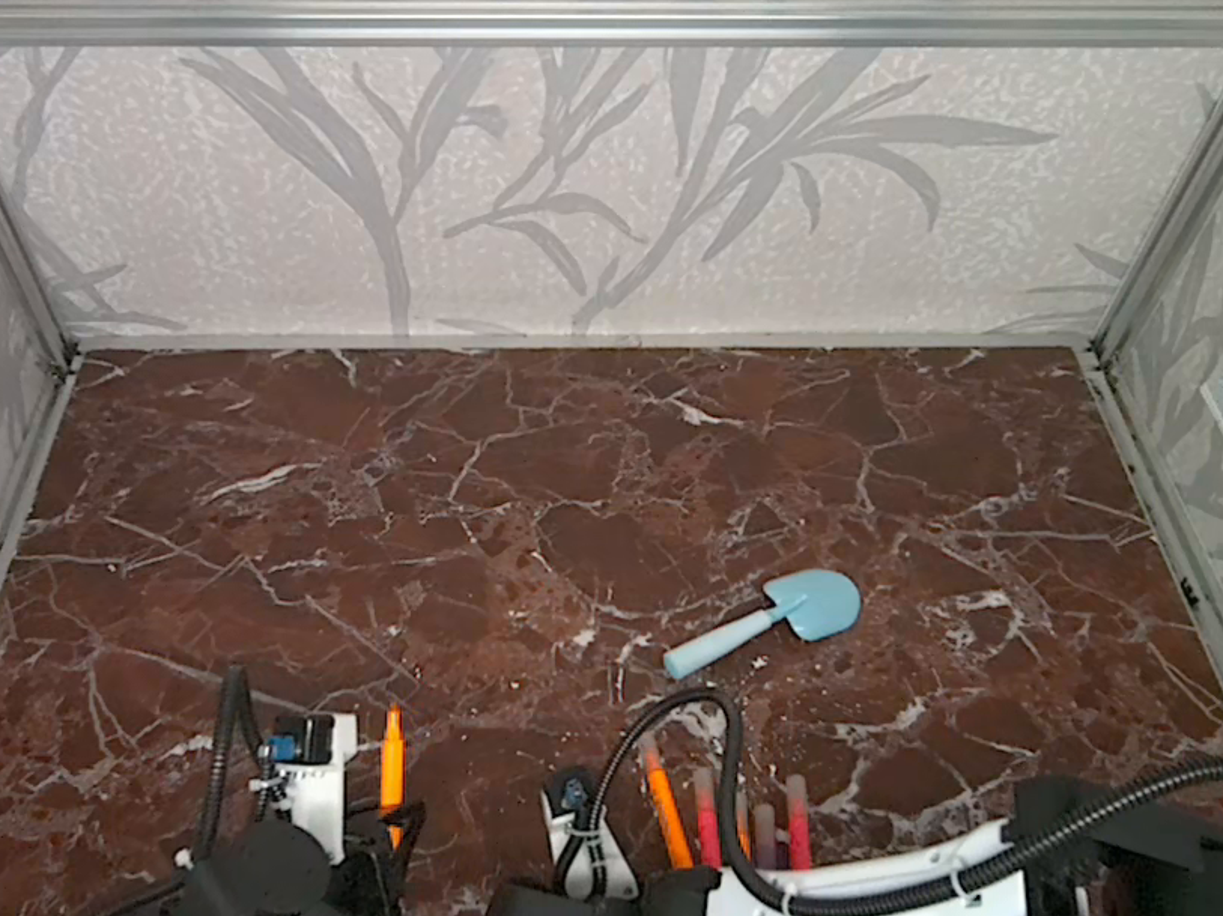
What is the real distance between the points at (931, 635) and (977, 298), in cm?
44.0
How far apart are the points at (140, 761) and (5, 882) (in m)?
0.129
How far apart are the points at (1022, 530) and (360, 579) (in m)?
0.644
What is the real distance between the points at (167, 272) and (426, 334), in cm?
29.0
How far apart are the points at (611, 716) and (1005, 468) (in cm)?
50.0
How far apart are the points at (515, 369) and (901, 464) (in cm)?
42.0
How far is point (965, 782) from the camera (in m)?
0.921
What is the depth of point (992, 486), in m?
1.115
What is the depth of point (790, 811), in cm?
89.5
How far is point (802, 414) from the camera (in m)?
1.179
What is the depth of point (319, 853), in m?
0.611
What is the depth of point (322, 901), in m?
0.674
